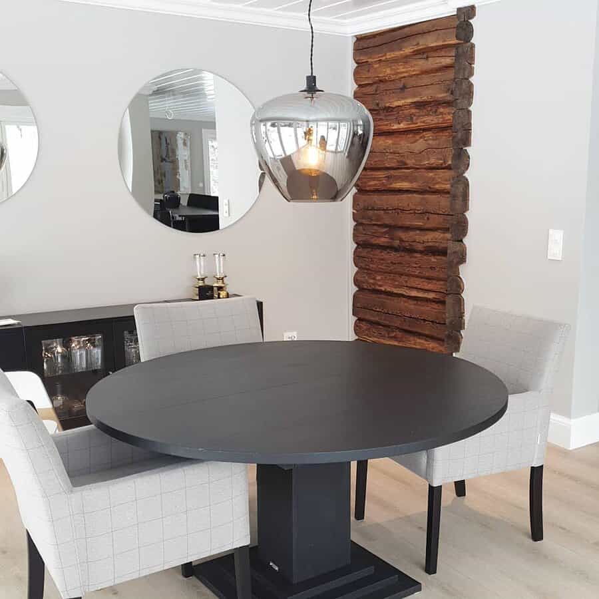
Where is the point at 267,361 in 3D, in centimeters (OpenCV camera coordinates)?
(-12, 23, 271)

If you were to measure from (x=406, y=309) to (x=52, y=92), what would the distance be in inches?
95.1

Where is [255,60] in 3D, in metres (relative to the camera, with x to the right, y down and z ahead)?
(-0.27, -1.45, 4.47)

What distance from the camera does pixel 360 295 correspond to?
500cm

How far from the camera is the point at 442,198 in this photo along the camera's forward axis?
4285 mm

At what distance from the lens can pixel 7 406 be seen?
177 centimetres

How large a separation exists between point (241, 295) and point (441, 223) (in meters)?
1.31

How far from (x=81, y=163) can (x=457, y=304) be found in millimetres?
2261

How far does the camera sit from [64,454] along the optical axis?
2277 mm

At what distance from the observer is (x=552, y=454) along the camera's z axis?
372 centimetres

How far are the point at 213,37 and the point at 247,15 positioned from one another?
24 cm

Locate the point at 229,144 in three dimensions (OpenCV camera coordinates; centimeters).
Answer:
(-43, -94, 450)

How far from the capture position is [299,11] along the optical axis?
4.40 metres

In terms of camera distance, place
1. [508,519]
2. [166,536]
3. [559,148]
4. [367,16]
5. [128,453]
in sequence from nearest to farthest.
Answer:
[166,536] < [128,453] < [508,519] < [559,148] < [367,16]

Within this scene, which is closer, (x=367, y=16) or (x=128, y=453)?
(x=128, y=453)

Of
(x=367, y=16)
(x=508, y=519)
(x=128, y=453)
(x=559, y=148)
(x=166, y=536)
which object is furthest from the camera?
(x=367, y=16)

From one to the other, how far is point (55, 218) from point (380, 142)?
6.67ft

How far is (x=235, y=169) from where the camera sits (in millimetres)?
4535

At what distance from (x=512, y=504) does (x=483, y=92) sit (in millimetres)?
2151

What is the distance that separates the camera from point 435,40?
4180 mm

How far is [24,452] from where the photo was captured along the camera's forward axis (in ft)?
5.83

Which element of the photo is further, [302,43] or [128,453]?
[302,43]

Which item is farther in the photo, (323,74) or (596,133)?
(323,74)
